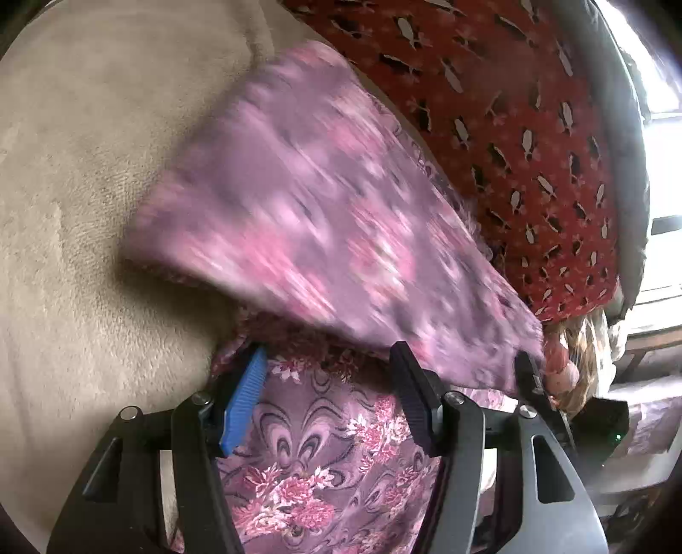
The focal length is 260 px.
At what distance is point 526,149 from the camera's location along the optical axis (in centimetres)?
24.1

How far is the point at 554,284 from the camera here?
0.38 metres

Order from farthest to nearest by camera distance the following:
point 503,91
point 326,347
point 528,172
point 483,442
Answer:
point 528,172, point 503,91, point 326,347, point 483,442

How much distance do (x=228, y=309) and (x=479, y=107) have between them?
0.34m

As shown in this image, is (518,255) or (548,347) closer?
(518,255)

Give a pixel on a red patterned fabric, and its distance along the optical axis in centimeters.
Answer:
(512, 128), 23.0 centimeters

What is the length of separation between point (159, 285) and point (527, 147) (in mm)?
398

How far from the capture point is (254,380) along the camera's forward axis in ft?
0.31

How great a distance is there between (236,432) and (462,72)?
365 mm

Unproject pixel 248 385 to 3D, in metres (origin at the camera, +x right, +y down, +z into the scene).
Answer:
(-0.031, 0.038, 0.087)

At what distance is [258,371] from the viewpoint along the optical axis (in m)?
0.10

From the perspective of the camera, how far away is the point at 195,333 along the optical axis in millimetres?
101

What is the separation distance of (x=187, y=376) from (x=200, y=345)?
15mm

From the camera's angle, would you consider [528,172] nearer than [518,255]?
Yes

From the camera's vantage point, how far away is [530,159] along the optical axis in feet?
0.81

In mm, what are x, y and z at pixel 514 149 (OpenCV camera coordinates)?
(237, -172, 250)

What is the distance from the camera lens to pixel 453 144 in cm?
28.9

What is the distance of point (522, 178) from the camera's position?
0.903 feet

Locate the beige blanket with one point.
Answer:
(73, 171)
